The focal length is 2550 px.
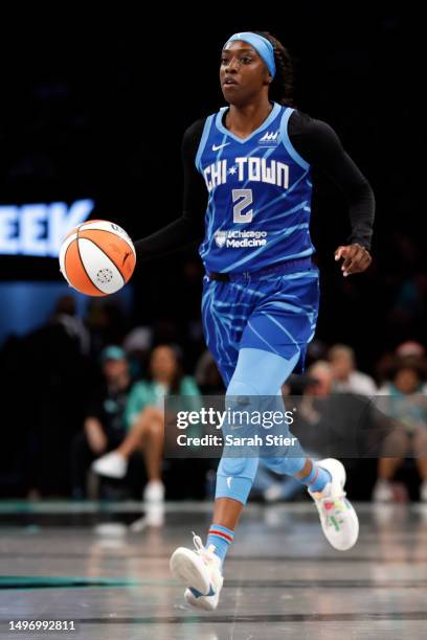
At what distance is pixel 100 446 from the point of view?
20.3 m

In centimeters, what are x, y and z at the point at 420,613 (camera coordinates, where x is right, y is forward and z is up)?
(69, 855, -98)

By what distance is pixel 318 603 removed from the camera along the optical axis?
29.9 ft

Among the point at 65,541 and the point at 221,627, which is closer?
the point at 221,627

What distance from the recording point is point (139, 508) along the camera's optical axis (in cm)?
1947

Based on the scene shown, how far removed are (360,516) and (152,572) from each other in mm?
6927

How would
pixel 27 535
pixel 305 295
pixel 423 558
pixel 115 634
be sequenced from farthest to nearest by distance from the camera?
pixel 27 535 > pixel 423 558 > pixel 305 295 > pixel 115 634

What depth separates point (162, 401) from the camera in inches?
772

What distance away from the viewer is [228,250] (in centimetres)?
902

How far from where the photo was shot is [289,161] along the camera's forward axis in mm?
8953

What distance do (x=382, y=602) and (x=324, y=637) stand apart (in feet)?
5.41

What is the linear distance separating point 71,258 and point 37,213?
14.1 meters

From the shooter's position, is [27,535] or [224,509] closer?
[224,509]

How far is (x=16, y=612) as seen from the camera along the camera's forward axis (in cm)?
851

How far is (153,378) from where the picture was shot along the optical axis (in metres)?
19.9

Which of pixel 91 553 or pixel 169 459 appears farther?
pixel 169 459

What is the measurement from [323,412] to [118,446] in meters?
1.87

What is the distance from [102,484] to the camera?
20812mm

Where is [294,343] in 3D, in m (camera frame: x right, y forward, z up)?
(0.29, 9.05, -0.08)

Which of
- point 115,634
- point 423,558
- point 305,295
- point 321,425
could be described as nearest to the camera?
point 115,634

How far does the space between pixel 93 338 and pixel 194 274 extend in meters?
1.44

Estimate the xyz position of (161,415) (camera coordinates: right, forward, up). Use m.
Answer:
(-0.40, 19.72, -0.74)

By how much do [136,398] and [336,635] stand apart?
41.1ft
